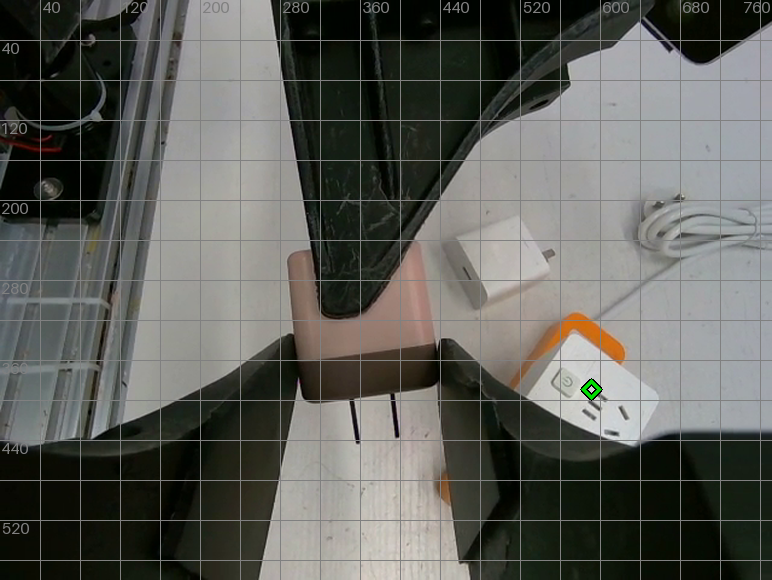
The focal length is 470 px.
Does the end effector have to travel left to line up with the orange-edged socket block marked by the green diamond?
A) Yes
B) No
B
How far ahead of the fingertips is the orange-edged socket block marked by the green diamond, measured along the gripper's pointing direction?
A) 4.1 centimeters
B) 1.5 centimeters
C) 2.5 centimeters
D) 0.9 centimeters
A
